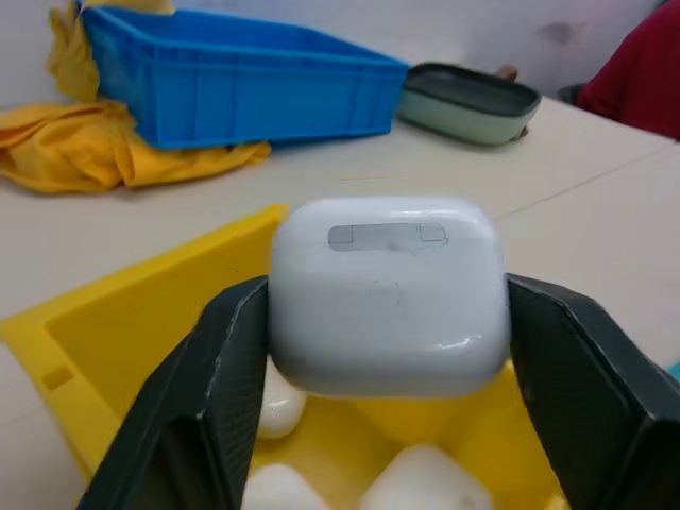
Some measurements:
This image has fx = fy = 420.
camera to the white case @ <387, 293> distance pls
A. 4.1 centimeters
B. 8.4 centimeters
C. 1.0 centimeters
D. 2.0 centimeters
B
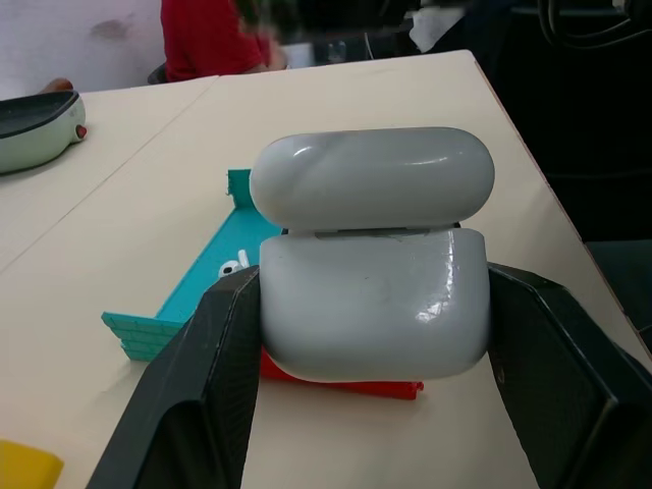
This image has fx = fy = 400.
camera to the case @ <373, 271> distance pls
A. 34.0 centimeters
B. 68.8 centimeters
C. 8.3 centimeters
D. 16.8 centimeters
C
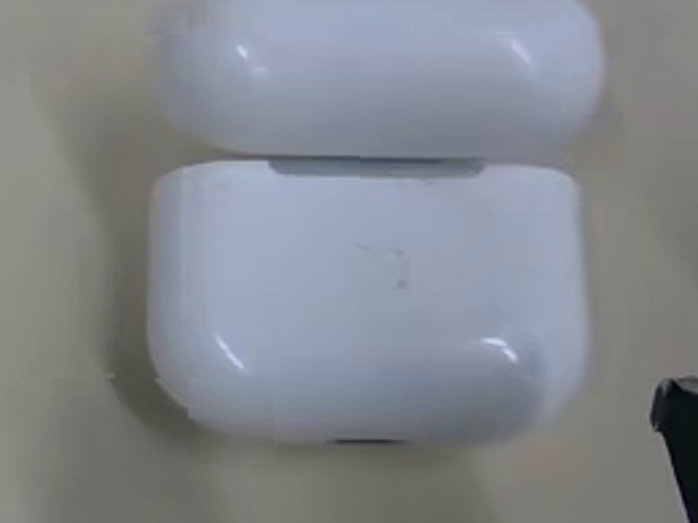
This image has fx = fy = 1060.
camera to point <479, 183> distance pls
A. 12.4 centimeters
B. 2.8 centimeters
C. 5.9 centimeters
A
